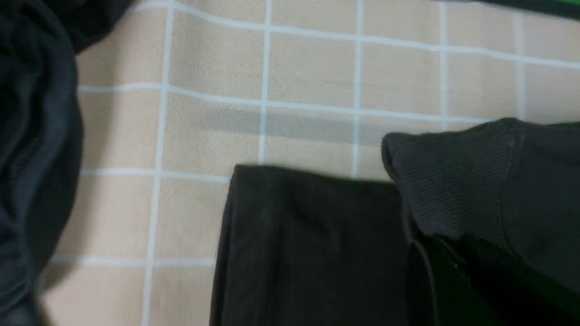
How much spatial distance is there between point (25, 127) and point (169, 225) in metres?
0.068

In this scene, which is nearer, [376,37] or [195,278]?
[195,278]

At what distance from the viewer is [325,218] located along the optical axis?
0.193 m

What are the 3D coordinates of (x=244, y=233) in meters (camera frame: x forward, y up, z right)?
(0.185, -0.030, -0.021)

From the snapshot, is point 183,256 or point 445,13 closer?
point 183,256

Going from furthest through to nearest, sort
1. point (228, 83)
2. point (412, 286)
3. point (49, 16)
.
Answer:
point (228, 83)
point (49, 16)
point (412, 286)

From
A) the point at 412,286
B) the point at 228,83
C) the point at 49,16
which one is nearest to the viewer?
the point at 412,286

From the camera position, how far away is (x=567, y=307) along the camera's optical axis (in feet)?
0.262

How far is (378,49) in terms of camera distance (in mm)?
210

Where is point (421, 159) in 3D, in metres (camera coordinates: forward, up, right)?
(0.137, 0.003, 0.043)

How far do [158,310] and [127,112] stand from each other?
0.085 metres

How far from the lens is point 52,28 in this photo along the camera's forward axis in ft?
0.532

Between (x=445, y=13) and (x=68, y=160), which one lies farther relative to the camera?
(x=445, y=13)

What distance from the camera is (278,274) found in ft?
0.610

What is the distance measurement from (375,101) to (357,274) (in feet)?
0.280

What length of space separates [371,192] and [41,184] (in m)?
0.141

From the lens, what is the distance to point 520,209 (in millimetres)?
186

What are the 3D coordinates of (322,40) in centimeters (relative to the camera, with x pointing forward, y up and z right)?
(20.5, 6.4, 1.5)

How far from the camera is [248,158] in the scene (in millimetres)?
192

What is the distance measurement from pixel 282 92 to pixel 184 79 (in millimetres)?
46

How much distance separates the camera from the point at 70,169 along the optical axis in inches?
6.79

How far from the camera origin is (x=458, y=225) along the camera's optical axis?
5.01 inches

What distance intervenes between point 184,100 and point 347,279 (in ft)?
0.366
